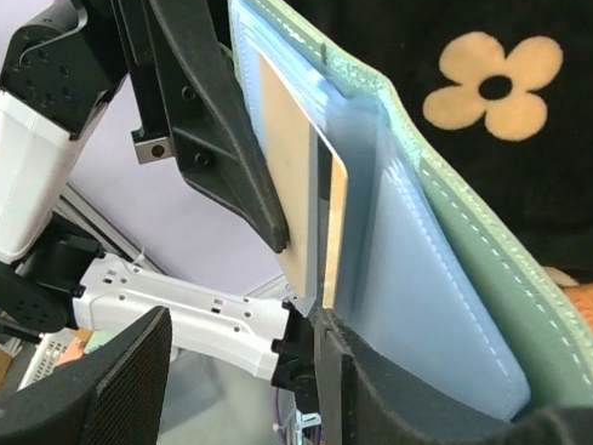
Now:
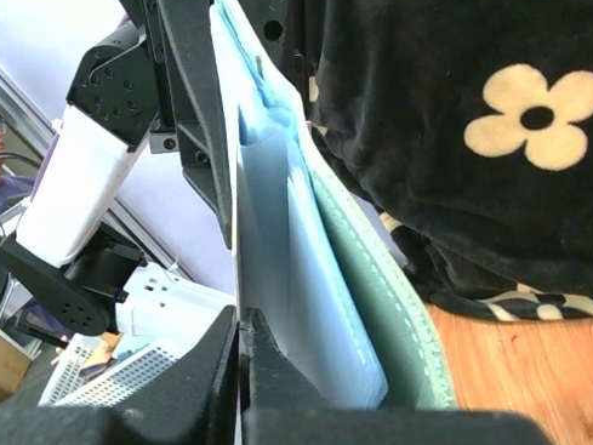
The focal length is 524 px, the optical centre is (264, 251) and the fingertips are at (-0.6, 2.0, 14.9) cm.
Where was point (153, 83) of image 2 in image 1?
[96, 68]
